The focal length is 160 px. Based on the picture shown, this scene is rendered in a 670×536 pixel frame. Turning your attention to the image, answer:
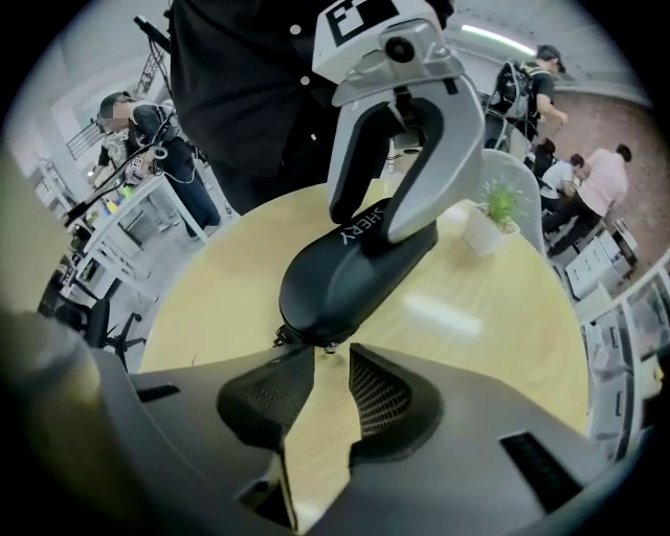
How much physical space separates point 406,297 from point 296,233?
152 mm

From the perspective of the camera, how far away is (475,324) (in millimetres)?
115

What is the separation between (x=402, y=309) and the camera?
0.436 feet

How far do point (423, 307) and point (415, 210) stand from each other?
9.6cm

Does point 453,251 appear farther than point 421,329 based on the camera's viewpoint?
Yes

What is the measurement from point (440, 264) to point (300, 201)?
0.219 metres

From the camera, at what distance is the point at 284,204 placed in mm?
245

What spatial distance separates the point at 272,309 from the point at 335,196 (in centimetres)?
12.0

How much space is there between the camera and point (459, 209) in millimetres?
203

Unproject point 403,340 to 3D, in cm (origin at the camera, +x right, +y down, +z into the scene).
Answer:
(5.8, 6.2, 11.8)

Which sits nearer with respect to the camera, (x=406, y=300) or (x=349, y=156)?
(x=349, y=156)

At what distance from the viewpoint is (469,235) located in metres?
0.168

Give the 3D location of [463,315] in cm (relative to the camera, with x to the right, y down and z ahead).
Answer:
(12.3, 4.6, 12.2)

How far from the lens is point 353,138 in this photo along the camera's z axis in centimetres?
8.8

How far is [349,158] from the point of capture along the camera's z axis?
95 mm

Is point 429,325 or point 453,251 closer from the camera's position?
point 429,325

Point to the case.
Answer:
[351, 272]

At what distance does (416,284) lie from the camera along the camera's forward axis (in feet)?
0.475
